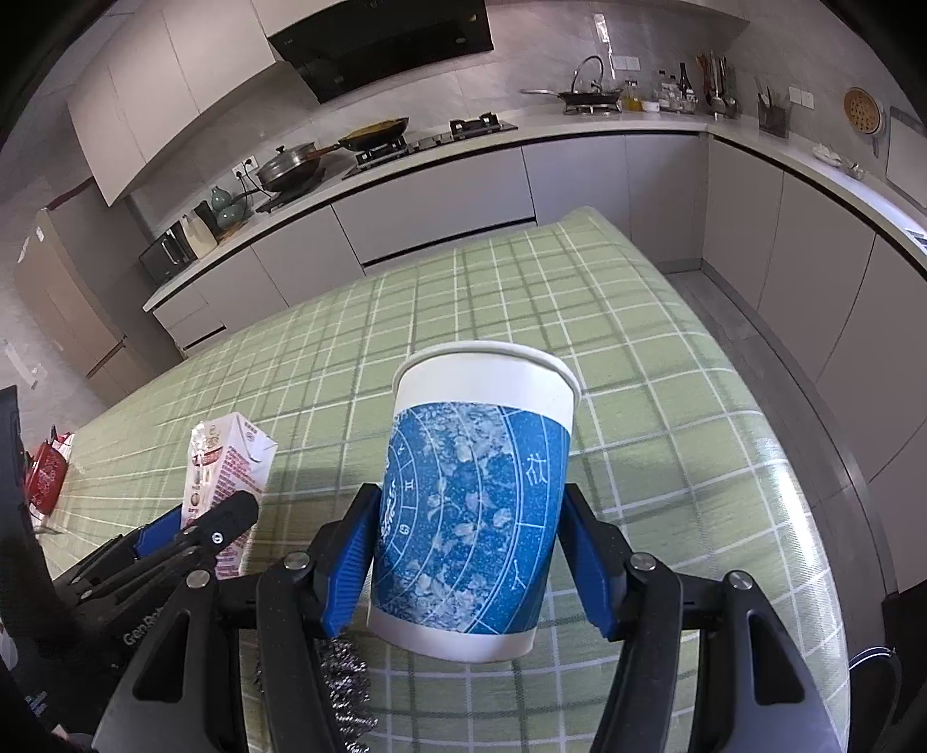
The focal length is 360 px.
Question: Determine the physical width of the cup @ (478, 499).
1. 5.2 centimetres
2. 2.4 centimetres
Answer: 1

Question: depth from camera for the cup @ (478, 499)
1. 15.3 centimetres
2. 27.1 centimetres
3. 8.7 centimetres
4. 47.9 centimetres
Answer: 3

